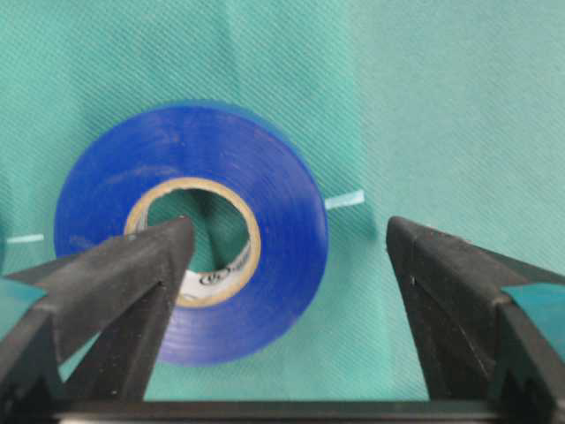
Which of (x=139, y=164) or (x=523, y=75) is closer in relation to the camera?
(x=139, y=164)

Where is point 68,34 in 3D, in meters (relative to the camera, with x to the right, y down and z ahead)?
(-0.058, -0.050, 0.160)

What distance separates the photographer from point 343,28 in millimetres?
166

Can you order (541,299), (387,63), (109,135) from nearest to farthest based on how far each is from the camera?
(541,299), (109,135), (387,63)

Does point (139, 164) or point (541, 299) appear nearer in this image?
point (541, 299)

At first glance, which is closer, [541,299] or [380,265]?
[541,299]

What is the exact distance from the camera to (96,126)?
0.167 m

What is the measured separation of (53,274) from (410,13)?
126mm

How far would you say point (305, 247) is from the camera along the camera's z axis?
158mm

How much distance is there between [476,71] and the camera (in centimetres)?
17.2

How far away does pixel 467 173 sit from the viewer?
0.592ft

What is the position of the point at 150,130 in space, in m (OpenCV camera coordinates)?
(-0.032, -0.021, 0.148)

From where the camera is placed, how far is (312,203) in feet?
0.507

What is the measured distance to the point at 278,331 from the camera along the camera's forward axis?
164 millimetres

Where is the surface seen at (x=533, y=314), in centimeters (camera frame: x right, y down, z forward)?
(3.8, 1.6, 8.2)

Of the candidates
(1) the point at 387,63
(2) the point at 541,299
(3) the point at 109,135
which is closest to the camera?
(2) the point at 541,299

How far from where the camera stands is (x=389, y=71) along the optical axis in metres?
0.170

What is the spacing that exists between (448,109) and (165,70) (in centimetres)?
8.7

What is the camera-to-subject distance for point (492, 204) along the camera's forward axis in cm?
18.4

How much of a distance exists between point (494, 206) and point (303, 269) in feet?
0.233

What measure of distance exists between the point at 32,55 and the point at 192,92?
47mm

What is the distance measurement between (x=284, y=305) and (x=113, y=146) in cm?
6.5
